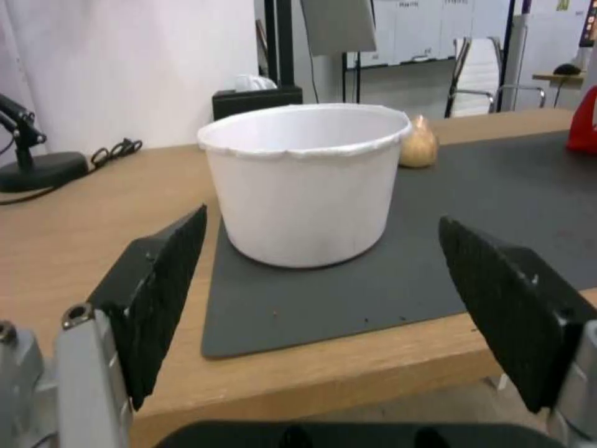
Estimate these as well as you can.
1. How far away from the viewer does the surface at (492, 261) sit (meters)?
Approximately 0.094m
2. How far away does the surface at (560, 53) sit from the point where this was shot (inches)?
Approximately 116.7in
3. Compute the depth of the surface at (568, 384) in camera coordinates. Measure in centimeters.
Approximately 7.2cm
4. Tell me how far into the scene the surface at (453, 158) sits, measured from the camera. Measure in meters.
Approximately 0.533m
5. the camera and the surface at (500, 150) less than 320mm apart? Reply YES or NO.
NO
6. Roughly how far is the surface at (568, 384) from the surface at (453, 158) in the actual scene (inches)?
Approximately 20.5in
